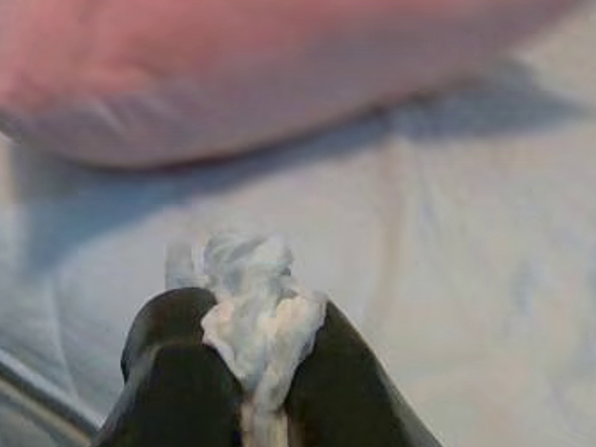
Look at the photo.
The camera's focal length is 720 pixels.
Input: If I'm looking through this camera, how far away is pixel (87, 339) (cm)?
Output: 42.7
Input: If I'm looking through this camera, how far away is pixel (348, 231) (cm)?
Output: 46.4
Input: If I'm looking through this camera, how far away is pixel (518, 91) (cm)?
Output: 59.8
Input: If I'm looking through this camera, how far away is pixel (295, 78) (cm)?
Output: 44.4
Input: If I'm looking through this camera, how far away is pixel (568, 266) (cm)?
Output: 44.6
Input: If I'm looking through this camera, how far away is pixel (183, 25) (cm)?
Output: 42.4
